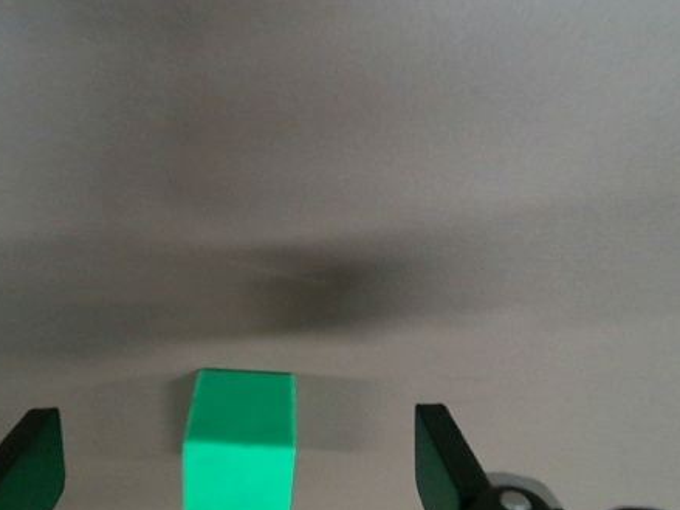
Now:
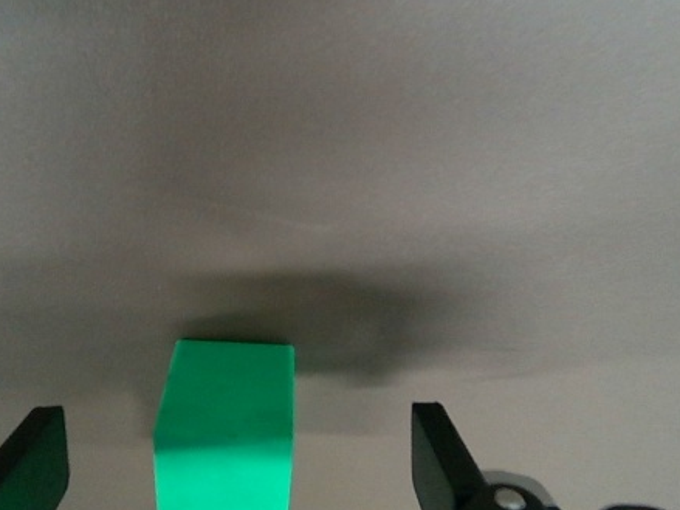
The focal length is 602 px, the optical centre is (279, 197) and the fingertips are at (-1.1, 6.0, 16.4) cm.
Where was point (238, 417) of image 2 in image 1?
[250, 431]
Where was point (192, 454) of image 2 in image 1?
[210, 463]
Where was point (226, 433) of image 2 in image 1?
[240, 443]
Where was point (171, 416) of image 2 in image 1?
[193, 430]
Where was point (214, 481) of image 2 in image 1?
[230, 482]
